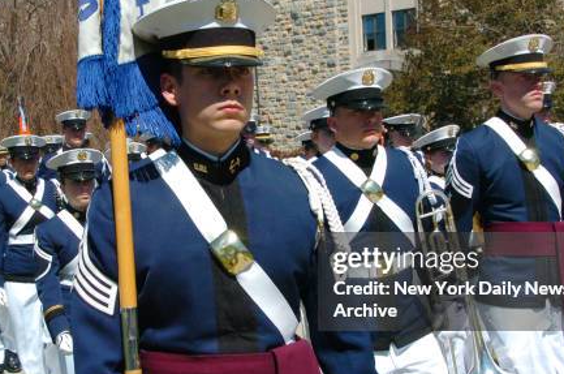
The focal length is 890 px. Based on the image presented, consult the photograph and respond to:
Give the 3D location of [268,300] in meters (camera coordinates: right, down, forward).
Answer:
(-0.04, 0.34, 2.70)

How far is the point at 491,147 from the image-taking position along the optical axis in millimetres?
5329

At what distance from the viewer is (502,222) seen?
17.4 feet

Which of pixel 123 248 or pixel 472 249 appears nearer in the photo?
pixel 123 248

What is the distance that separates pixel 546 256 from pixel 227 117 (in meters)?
3.09

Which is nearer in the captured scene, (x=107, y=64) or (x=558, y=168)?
(x=107, y=64)

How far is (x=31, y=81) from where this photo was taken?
1967 cm

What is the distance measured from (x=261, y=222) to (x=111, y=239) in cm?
46

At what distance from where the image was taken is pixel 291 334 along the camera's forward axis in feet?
9.12

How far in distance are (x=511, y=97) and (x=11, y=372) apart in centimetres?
642

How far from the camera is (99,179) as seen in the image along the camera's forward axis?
6422mm

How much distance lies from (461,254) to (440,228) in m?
0.20

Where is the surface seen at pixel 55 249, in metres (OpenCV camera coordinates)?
(-1.58, 0.43, 6.16)

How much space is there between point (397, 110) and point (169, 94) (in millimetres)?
22614

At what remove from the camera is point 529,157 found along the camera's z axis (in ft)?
17.2

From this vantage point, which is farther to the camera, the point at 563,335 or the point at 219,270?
the point at 563,335

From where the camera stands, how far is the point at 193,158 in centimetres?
280

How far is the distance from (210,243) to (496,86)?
11.1 feet

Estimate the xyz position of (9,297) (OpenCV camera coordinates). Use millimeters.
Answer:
(-2411, 981, 7828)

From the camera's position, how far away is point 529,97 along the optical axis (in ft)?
17.7

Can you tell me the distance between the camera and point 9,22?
65.6 ft
